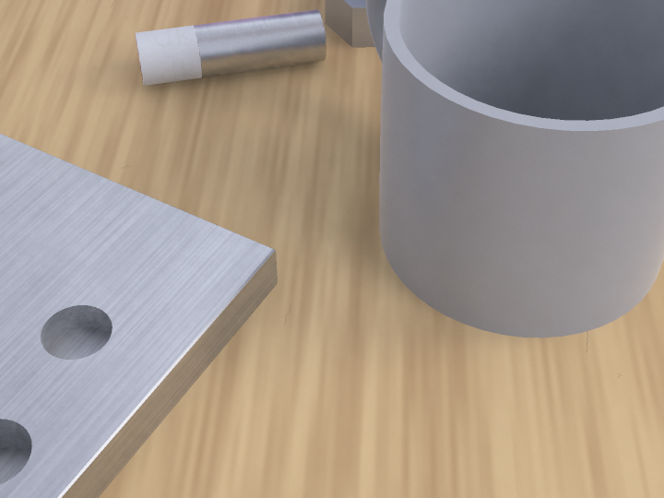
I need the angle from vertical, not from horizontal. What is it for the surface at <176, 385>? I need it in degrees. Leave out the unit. 0
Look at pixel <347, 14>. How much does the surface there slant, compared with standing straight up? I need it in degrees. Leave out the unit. 0
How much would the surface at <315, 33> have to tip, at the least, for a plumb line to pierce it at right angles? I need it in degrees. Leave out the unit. 51
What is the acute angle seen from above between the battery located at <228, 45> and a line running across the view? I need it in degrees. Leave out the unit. 13
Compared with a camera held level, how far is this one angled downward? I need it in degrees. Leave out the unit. 46
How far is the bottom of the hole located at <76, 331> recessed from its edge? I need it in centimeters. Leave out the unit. 1
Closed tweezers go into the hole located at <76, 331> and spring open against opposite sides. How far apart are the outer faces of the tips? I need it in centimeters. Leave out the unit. 2
